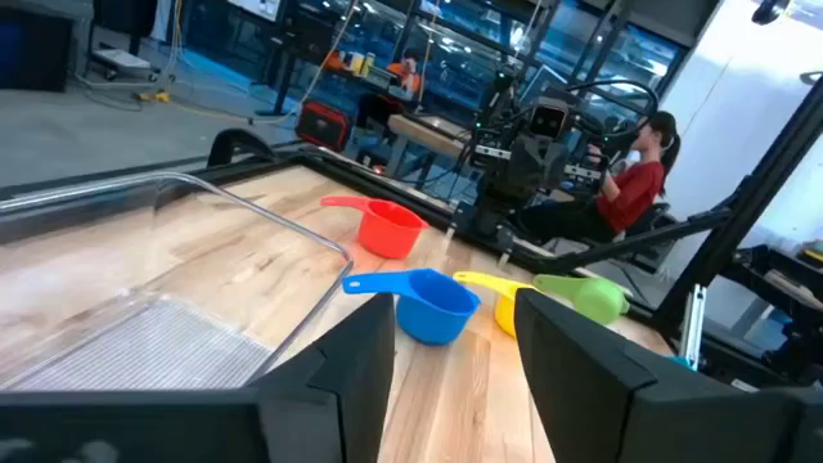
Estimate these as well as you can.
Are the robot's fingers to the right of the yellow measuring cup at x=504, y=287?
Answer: no
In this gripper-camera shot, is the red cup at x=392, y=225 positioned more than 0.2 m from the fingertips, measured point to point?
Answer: yes
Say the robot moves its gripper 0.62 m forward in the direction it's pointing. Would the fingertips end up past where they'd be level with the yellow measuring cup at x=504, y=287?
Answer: yes
